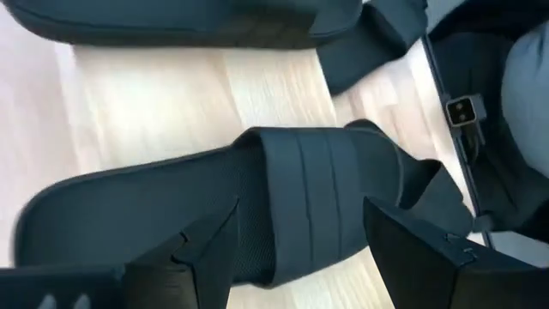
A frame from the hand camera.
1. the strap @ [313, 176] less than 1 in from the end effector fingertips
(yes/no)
No
